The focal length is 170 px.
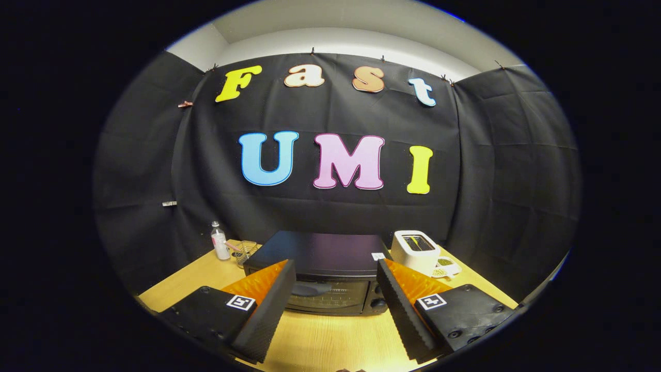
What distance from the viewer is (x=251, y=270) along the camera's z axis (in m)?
0.28

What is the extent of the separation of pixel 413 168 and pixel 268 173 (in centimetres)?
77.6

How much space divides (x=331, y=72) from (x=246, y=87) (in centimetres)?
52.8

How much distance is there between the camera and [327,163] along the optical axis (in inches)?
32.25

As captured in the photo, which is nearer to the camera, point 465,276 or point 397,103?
point 465,276

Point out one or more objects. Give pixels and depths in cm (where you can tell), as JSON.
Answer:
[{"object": "wire basket", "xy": [247, 250]}, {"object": "toaster oven", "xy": [320, 274], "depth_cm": 26.9}, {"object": "wooden table", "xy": [330, 336]}, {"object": "white toaster", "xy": [415, 250], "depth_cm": 42.3}, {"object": "clear bottle", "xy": [220, 241]}]

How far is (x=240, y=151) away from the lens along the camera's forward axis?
76.2cm

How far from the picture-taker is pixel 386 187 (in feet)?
2.82

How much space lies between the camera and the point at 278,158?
790mm

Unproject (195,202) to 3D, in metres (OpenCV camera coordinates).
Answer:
(-0.788, 0.064, 0.704)

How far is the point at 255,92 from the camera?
0.73 meters

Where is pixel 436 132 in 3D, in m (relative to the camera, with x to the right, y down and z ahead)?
(0.645, -0.444, 0.882)

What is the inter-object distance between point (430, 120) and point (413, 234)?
85.9cm

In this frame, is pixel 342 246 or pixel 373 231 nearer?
pixel 342 246

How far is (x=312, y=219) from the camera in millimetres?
828

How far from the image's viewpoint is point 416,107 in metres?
0.87

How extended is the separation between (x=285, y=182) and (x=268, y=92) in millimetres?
615

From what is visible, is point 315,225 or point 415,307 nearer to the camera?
point 415,307
